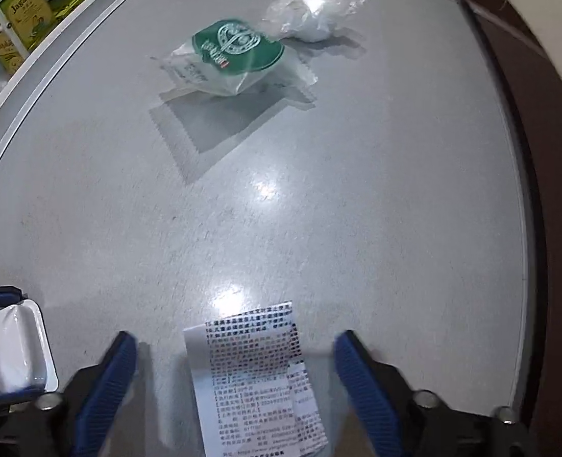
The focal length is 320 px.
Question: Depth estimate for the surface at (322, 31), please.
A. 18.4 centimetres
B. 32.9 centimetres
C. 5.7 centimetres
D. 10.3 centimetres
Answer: A. 18.4 centimetres

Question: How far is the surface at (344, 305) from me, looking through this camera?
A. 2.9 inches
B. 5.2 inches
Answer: B. 5.2 inches

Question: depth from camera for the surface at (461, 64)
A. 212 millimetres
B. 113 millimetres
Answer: A. 212 millimetres

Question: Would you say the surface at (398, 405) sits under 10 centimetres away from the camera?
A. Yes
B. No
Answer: A. Yes

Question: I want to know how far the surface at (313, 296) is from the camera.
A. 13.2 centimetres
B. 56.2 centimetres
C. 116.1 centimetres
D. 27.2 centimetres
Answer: A. 13.2 centimetres

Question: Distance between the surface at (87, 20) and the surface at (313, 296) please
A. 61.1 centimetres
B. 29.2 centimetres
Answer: B. 29.2 centimetres

